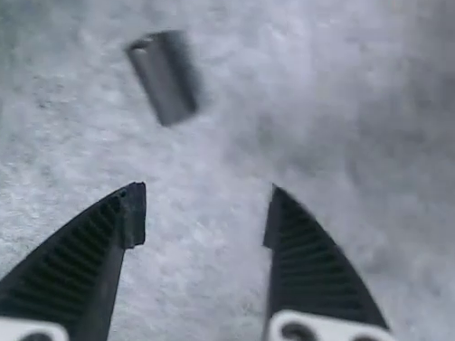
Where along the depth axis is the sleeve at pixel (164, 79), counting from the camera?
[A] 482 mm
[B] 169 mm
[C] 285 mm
B
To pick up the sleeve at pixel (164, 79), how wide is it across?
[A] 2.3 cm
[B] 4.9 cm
A
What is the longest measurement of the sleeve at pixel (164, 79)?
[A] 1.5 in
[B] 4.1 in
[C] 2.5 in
A
